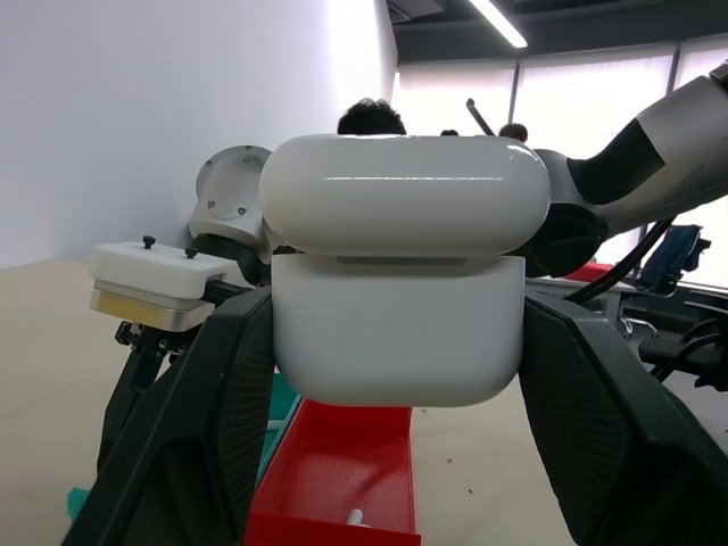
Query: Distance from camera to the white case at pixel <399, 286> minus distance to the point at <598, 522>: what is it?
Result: Around 2.0 cm
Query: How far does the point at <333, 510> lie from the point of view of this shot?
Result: Around 26.1 cm
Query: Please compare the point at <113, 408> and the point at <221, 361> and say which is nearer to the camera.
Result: The point at <221, 361>
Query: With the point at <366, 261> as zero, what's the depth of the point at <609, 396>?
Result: Around -2.4 cm
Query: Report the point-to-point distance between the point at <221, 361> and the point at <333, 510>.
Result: Around 23.1 cm
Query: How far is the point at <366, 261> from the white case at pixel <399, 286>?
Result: Around 0.8 cm
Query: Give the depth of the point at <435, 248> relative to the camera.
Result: Around 7.8 cm
